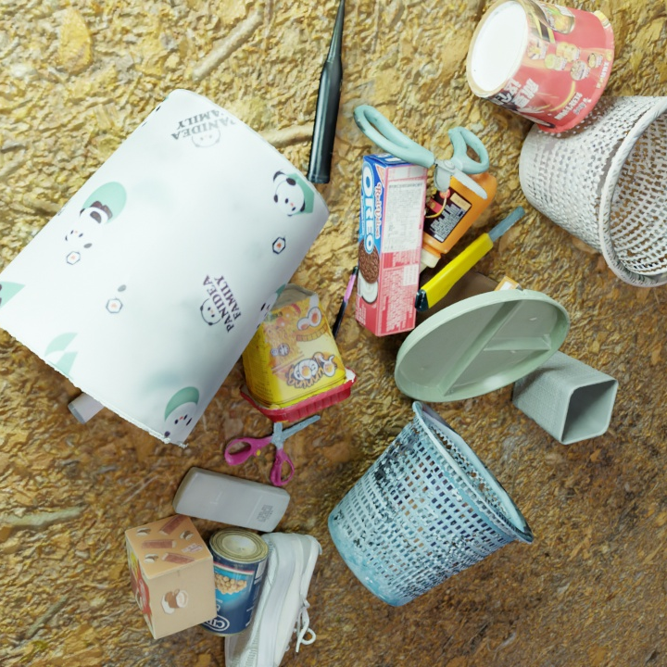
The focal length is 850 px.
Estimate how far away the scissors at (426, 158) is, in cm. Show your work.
Edges: (355, 121), (488, 153)
True size across the line of sight ≈ 14.9 cm
Size in the image = √((488 − 355)² + (153 − 121)²) = 137 px
Distance from the camera = focal length × true size / size in the image = 850 × 14.9 / 137 = 92.4 cm
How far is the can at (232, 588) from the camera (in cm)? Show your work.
Edges: (240, 528), (231, 634)
True size across the line of sight ≈ 13.2 cm
Size in the image = √((240 − 231)² + (634 − 528)²) = 106 px
Distance from the camera = focal length × true size / size in the image = 850 × 13.2 / 106 = 105.8 cm
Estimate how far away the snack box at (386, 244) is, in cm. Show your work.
Edges: (395, 157), (384, 336)
True size across the line of sight ≈ 20.7 cm
Size in the image = √((395 − 384)² + (336 − 157)²) = 179 px
Distance from the camera = focal length × true size / size in the image = 850 × 20.7 / 179 = 98.3 cm
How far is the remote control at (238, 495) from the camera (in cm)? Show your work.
Edges: (177, 488), (284, 514)
True size across the line of sight ≈ 13.5 cm
Size in the image = √((284 − 177)² + (514 − 488)²) = 110 px
Distance from the camera = focal length × true size / size in the image = 850 × 13.5 / 110 = 104.3 cm
